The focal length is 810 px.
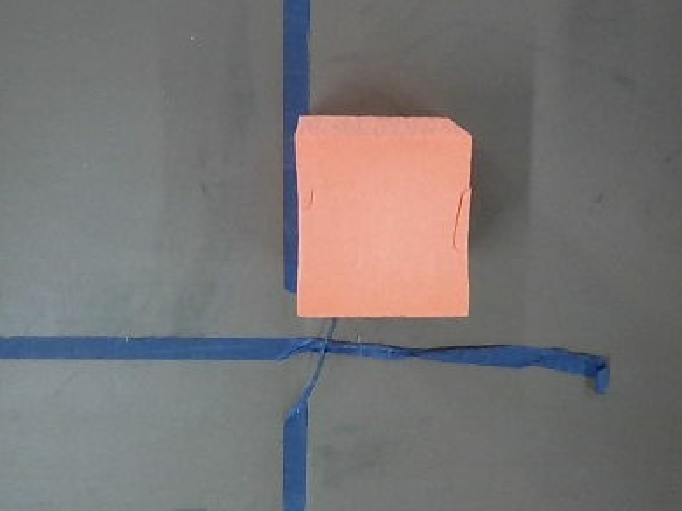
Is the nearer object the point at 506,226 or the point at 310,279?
the point at 310,279

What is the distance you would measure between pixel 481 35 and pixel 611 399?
0.538 ft

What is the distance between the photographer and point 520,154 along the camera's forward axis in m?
0.319

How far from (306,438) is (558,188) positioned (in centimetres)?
14.9

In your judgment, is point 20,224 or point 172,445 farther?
point 172,445

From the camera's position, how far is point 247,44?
0.308m

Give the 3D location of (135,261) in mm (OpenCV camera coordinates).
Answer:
(-82, 2, 330)

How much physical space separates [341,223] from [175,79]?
95 mm

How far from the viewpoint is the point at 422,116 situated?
0.315m

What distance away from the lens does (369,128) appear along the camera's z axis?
281 millimetres

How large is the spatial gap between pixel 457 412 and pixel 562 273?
74 millimetres

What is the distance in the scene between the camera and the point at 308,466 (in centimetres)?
35.3

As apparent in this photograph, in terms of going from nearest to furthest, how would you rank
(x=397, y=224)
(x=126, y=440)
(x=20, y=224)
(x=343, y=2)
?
(x=397, y=224) < (x=343, y=2) < (x=20, y=224) < (x=126, y=440)

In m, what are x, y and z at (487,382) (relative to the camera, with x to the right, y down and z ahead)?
(0.062, 0.054, 0.344)

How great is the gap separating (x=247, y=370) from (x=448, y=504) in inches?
4.23

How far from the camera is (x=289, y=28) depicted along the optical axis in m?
0.307

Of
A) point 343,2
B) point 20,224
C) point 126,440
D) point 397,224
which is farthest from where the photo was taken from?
point 126,440

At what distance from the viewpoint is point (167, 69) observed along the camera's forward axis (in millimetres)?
310

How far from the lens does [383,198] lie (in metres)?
0.266

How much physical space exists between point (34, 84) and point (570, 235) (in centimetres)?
21.7

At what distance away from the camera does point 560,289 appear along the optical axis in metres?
0.333

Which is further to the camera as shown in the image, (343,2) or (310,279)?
(343,2)

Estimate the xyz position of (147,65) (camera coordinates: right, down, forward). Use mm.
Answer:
(-73, -72, 310)
